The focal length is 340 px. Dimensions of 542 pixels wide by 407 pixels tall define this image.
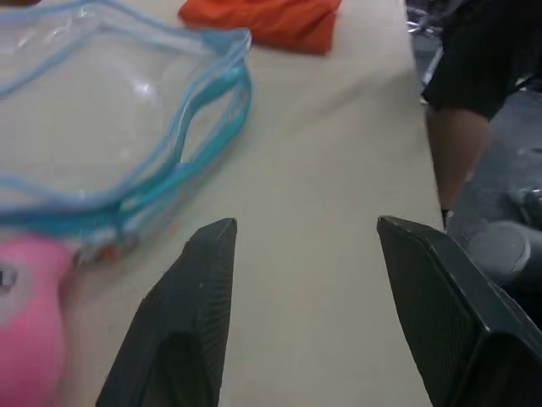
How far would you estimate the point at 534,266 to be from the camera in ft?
1.203

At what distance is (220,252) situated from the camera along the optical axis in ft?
0.251

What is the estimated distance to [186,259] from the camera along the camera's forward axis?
71 millimetres

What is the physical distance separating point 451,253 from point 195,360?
0.055m

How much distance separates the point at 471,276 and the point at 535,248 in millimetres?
419

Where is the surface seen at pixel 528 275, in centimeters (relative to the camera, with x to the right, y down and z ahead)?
(28.5, 7.8, 36.5)

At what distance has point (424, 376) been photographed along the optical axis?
0.230 feet

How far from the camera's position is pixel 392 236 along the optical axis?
90 millimetres

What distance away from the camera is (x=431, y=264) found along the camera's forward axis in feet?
0.223

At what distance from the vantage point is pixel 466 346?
58 millimetres

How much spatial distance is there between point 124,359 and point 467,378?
6.0 cm

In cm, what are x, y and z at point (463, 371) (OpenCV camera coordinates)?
(3.4, 3.0, 5.9)

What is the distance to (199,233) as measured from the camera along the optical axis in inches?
3.26

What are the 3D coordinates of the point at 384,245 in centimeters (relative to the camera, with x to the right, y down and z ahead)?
(3.3, 1.2, 9.6)

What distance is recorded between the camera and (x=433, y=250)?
7.0 centimetres

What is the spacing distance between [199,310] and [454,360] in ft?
0.156
